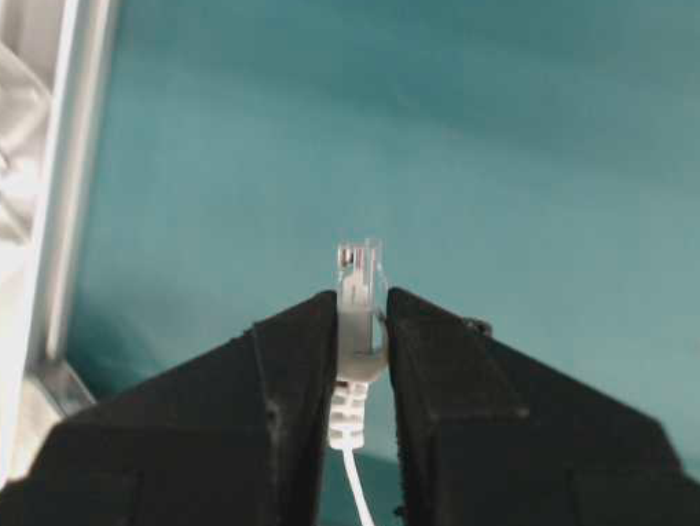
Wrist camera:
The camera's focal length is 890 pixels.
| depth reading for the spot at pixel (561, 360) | 8.9 inches |
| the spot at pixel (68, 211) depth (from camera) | 8.7 inches |
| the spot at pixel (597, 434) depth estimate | 3.4 inches |
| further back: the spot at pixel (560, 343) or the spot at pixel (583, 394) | the spot at pixel (560, 343) |
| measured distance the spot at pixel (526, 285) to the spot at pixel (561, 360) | 0.8 inches |
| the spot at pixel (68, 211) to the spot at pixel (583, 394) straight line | 6.3 inches |
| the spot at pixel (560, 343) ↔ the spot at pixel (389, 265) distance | 1.9 inches |
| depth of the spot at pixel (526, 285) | 8.9 inches |
